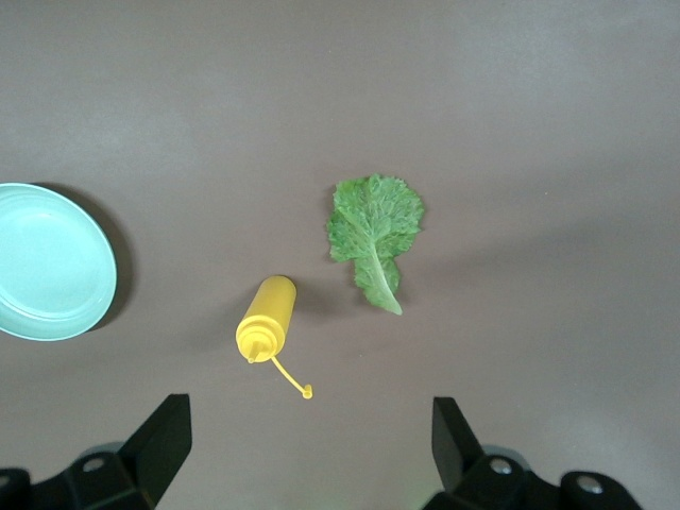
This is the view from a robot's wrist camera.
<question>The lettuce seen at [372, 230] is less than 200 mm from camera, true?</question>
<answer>nope</answer>
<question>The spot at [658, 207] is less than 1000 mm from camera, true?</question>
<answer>yep</answer>
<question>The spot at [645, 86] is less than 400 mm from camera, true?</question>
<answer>nope</answer>
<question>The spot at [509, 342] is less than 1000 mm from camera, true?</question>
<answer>yep</answer>
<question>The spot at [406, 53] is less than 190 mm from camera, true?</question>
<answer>nope</answer>
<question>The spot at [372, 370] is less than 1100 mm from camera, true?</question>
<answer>yep</answer>
